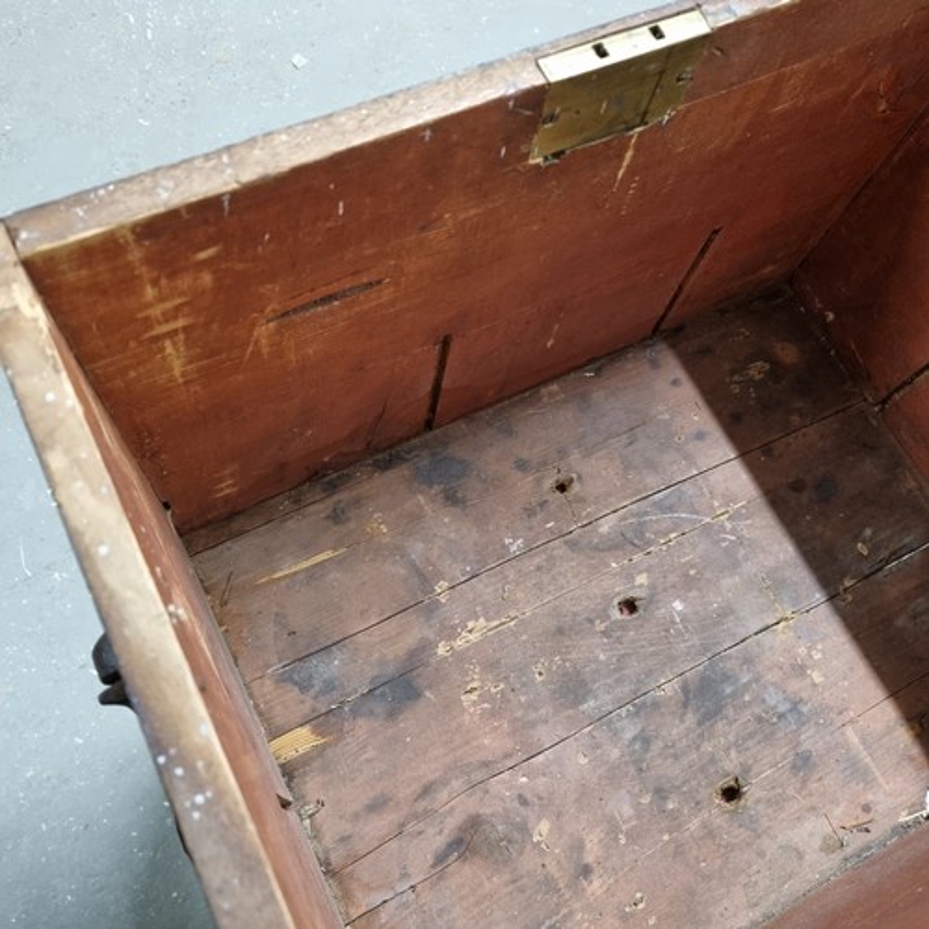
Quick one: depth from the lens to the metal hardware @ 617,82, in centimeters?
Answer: ~77.2 cm
